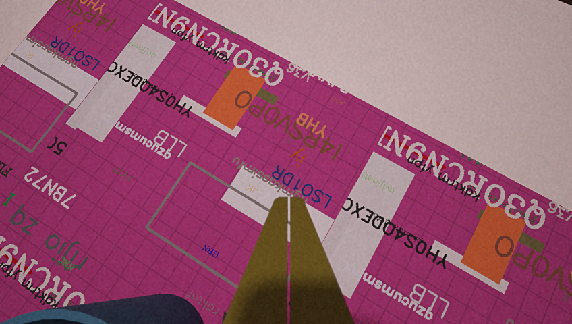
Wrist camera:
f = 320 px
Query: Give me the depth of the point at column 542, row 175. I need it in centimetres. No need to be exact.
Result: 20 centimeters.
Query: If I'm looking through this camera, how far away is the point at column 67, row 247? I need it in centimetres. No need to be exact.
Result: 20 centimeters.
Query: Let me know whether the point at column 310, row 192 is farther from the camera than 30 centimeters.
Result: Nope.
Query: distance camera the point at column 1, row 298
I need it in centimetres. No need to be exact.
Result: 19 centimeters.
